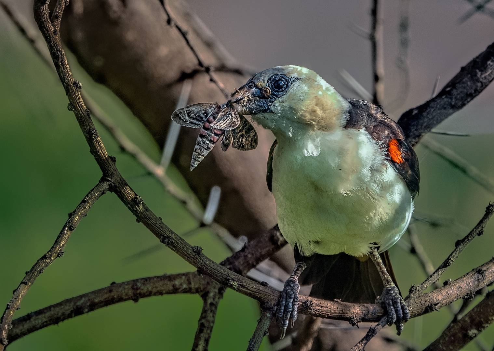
Query: For the log: distance between point 131,3 and the bird located at 333,188? Use centimeters. Return JSON.
Result: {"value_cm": 17.6}
Query: Is point 131,3 nearer the camera than the bird located at 333,188, or is it the reverse? Return JSON.
Result: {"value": "bird located at 333,188"}
Query: Is point 131,44 or point 356,119 the nearer one? Return JSON.
Result: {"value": "point 356,119"}
Query: Point 210,133 is how far from point 356,119? Use centimeters. Return JSON.
Result: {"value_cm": 7.8}
Query: Need depth of point 210,133 from the camera. Use centimeters. Return JSON.
Result: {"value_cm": 22.0}
